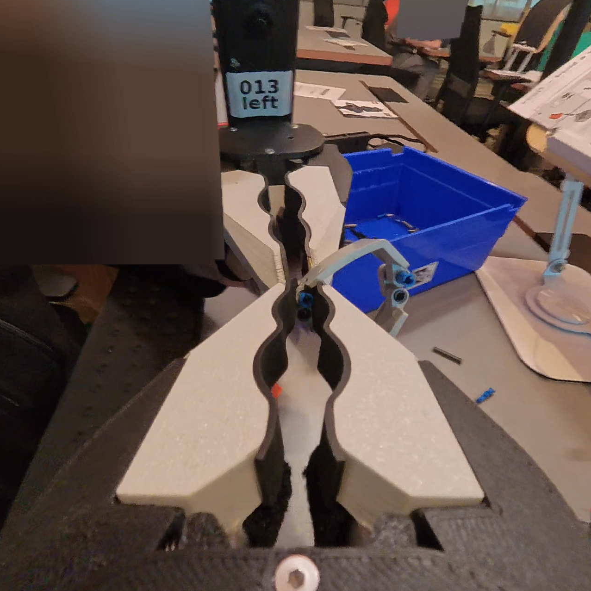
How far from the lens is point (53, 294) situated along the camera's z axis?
60.3cm

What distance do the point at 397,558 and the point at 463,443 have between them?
0.030 metres

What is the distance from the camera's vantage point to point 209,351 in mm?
96

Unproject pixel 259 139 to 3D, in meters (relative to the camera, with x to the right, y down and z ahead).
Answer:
(-0.022, -0.095, 0.239)

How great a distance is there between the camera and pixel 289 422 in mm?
310

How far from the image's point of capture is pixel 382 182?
0.589 meters

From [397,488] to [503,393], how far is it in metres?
0.347

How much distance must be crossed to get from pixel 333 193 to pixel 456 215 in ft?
1.284

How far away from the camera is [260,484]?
0.227 feet

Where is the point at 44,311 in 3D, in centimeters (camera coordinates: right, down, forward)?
(-19.8, 1.4, 29.9)

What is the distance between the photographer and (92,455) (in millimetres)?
68

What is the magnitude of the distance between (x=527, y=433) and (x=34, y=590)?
0.369 m

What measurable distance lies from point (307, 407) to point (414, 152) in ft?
1.417

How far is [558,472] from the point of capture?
0.289 meters

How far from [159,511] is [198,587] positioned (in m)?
0.016

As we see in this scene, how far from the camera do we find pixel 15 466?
0.812 ft

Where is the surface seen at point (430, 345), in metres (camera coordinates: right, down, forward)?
(0.146, 0.055, 0.396)

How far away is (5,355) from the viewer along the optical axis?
0.245 m
